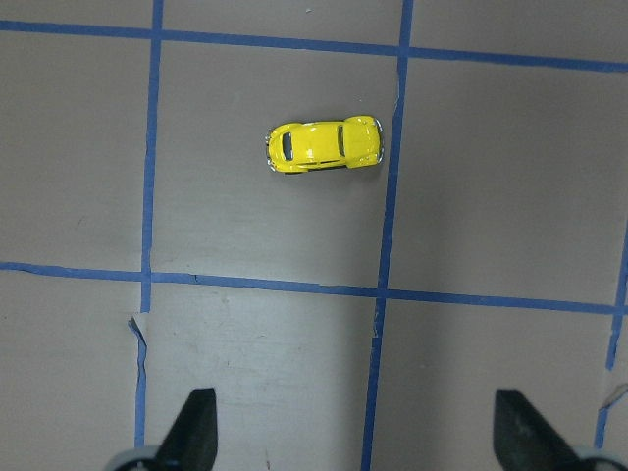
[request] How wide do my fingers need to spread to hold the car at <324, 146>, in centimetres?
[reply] 4.4 centimetres
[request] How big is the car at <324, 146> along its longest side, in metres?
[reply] 0.109 metres
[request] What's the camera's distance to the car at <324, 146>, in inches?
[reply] 16.7 inches
